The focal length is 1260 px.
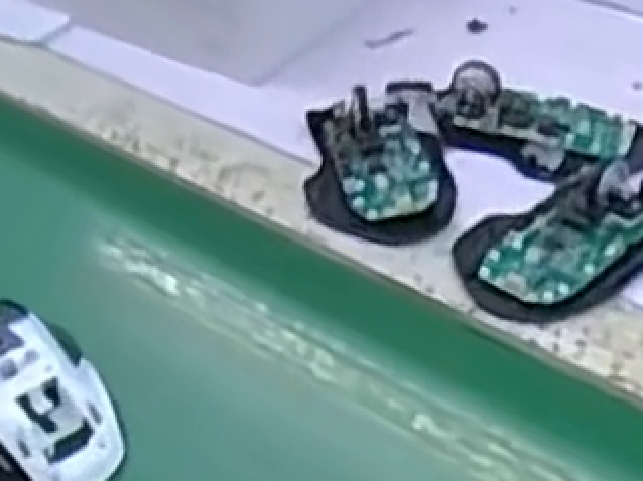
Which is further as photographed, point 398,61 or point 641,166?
point 398,61

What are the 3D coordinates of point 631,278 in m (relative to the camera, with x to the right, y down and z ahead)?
(0.140, 0.017, 0.593)

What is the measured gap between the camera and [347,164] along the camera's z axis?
0.655 metres

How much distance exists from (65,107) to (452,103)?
8.81 inches

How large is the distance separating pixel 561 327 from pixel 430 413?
78 mm

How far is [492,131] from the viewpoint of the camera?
0.679 meters

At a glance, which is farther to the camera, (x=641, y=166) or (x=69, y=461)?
(x=641, y=166)

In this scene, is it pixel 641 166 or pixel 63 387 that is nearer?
pixel 63 387

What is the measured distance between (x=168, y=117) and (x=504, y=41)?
0.698 ft

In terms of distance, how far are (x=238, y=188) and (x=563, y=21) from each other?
25.4 centimetres

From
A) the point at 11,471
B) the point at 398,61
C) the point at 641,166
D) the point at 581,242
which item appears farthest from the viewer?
the point at 398,61

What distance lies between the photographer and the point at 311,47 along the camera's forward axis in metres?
0.770

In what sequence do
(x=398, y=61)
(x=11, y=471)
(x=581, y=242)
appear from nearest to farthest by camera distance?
(x=11, y=471) < (x=581, y=242) < (x=398, y=61)

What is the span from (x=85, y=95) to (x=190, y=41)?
73 mm

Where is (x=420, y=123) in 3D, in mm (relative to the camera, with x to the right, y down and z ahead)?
(53, -63, 688)

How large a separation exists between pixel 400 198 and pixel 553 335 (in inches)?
4.16

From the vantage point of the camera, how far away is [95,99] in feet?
2.405

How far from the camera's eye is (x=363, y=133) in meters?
0.671

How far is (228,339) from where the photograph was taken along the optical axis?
0.560 m

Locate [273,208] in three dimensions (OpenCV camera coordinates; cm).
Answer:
(-2.5, -1.6, 64.6)

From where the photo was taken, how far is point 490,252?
1.968 ft

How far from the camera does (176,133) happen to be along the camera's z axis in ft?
2.294

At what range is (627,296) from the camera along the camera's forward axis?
584 millimetres
